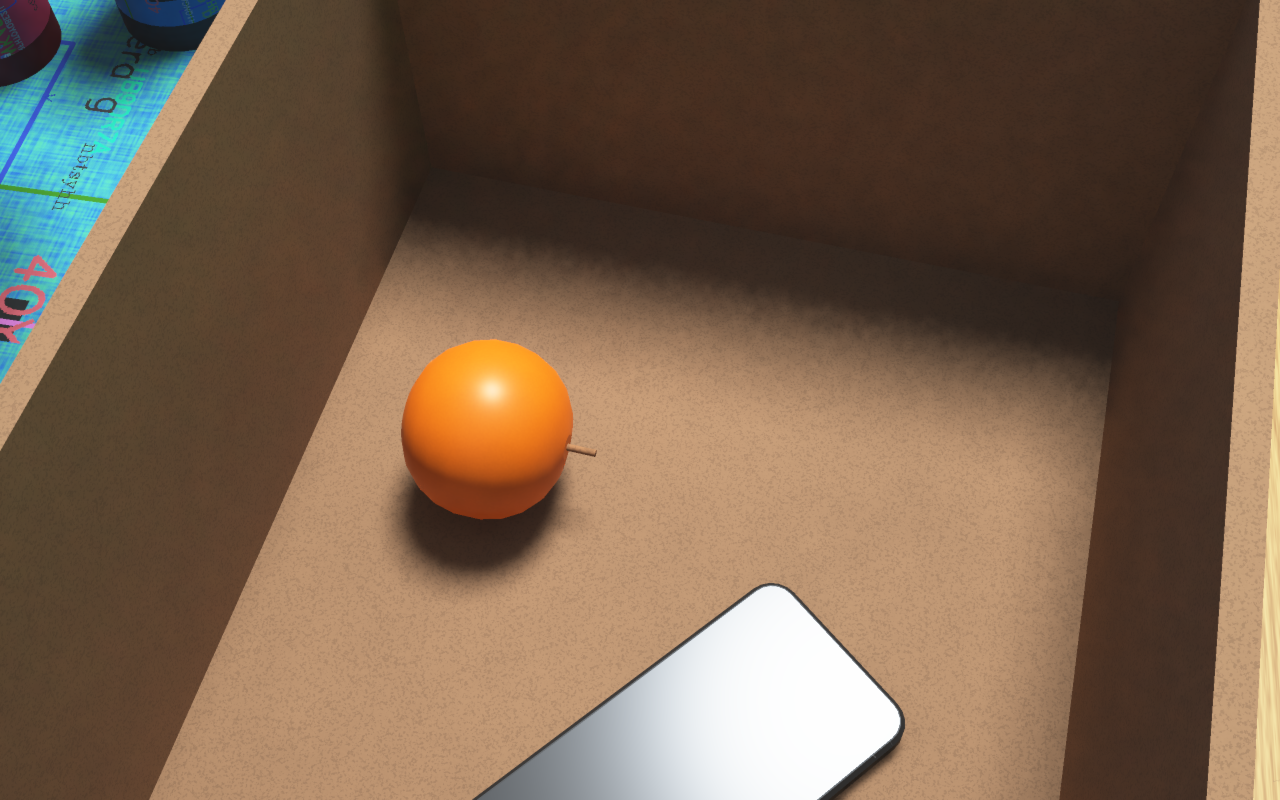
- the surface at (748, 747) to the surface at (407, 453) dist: 5.8 inches
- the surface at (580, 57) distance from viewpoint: 21.4 inches
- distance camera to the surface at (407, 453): 19.7 inches
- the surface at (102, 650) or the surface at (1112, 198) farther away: the surface at (1112, 198)
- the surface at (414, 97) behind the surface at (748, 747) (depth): 4.2 inches
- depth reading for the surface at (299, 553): 20.7 inches
